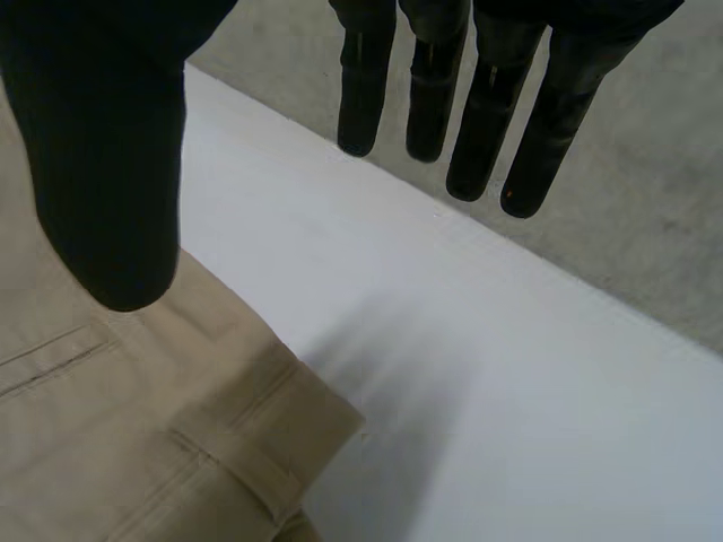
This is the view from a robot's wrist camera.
the surface at 409,29 z distance from camera	57.7 cm
more distant: the surface at 407,207 or the surface at 617,372	The surface at 407,207
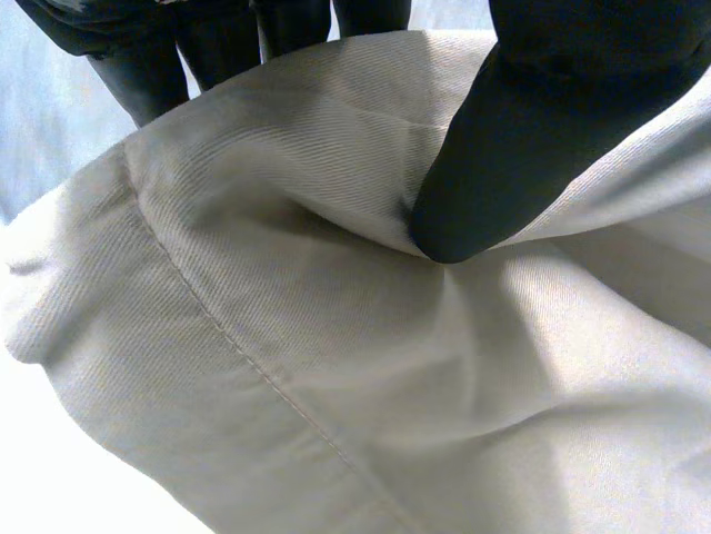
the surface at 49,105 z distance from camera	58.7 cm
